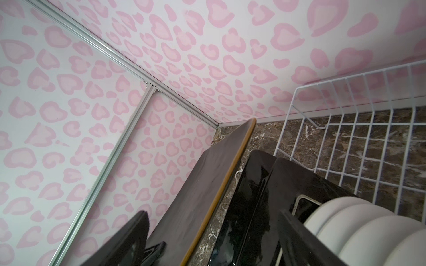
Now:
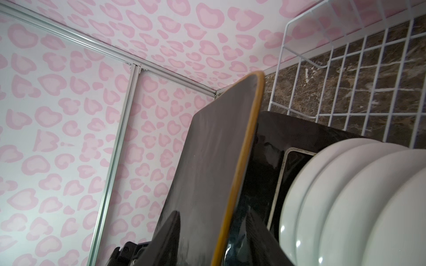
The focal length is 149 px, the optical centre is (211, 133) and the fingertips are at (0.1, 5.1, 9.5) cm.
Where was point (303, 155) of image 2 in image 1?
[311, 203]
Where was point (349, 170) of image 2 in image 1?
[352, 224]
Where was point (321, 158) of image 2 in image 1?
[327, 209]
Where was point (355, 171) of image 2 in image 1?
[357, 226]
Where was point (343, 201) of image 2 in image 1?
[349, 250]
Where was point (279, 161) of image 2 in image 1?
[291, 205]
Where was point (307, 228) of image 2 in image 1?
out of view
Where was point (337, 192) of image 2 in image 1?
[344, 241]
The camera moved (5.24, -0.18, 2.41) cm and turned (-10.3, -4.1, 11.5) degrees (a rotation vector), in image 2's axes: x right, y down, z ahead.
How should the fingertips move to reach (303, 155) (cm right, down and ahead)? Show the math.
Match in image 1: (311, 203)
Lens distortion: small
Without the rotation = (311, 203) rotated by (10.3, 4.1, -11.5) degrees = (331, 154)
Parallax in x = 331 - 303 = 28 px
Pixels from centre = 331 - 211 = 120 px
Depth = (focal length * move right - pixels from centre * move ahead) / parallax = (149 * 5.24 - 120 * 2.41) / 28 = (780.76 - 289.2) / 28 = 491.56 / 28 = 17.6 cm
Right of the camera ≈ 10.9 cm
Down from the camera ≈ 2.4 cm
From the fingertips = (right, down, depth) - fingertips = (10.9, 2.4, 17.6) - (0.1, 5.1, 9.5) = (10.8, -2.7, 8.1) cm
Between the fingers? no
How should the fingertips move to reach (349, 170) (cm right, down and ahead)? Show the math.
Match in image 1: (352, 224)
Lens distortion: small
Without the rotation = (352, 224) rotated by (10.3, 4.1, -11.5) degrees = (375, 166)
Parallax in x = 375 - 349 = 26 px
Pixels from centre = 375 - 211 = 164 px
Depth = (focal length * move right - pixels from centre * move ahead) / parallax = (149 * 5.24 - 164 * 2.41) / 26 = (780.76 - 395.24) / 26 = 385.52 / 26 = 14.8 cm
Right of the camera ≈ 13.8 cm
Down from the camera ≈ 3.4 cm
From the fingertips = (right, down, depth) - fingertips = (13.8, 3.4, 14.8) - (0.1, 5.1, 9.5) = (13.7, -1.7, 5.3) cm
Between the fingers? no
